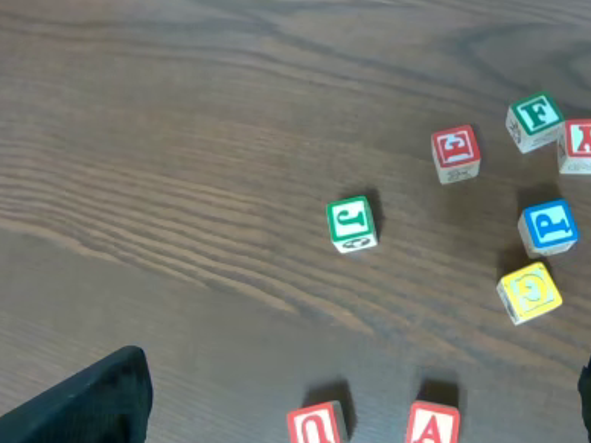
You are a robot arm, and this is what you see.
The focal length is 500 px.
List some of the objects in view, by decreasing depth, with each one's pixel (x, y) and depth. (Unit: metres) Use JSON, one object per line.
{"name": "green letter block", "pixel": [351, 219], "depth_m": 0.357}
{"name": "yellow letter block", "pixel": [529, 293], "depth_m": 0.321}

